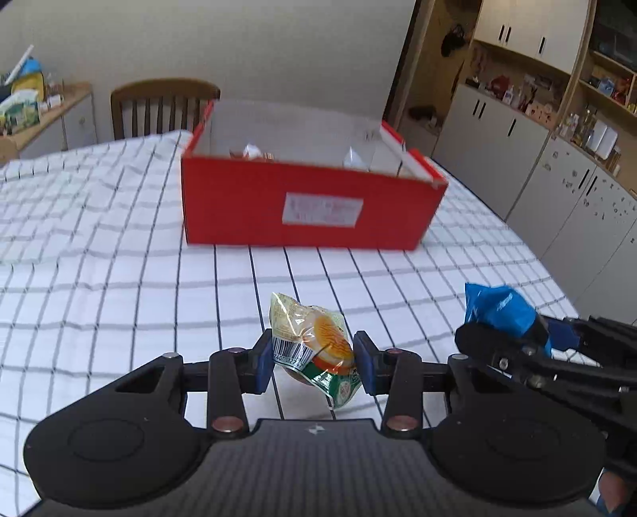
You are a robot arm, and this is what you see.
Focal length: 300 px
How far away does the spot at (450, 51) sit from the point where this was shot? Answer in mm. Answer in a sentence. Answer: The spot at (450, 51) is at a depth of 2177 millimeters.
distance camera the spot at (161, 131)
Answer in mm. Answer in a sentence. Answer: The depth of the spot at (161, 131) is 952 millimeters.
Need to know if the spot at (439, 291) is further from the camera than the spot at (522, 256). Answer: no
